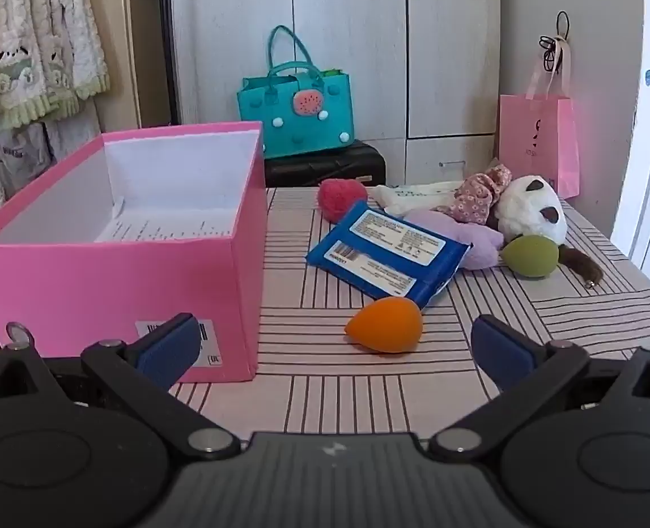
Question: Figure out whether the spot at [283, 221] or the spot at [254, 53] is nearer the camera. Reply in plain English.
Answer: The spot at [283, 221] is closer to the camera.

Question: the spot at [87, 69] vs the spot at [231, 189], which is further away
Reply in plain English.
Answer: The spot at [87, 69] lies farther out.

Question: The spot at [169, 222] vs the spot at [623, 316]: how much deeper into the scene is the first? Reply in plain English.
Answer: by 16.5 centimetres

